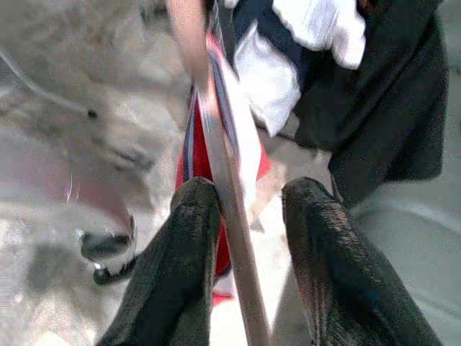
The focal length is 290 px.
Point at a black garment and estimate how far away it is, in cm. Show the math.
Position in the image: (377, 114)
Edges: (371, 14), (371, 192)
Apparent size = 192 - 14 = 178 px
Actual size ≈ 27.7 cm
Depth = focal length × actual size / apparent size = 290 × 27.7 / 178 = 45.1 cm
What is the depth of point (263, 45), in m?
0.44
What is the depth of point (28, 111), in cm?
100.1
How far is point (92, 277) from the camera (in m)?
0.74
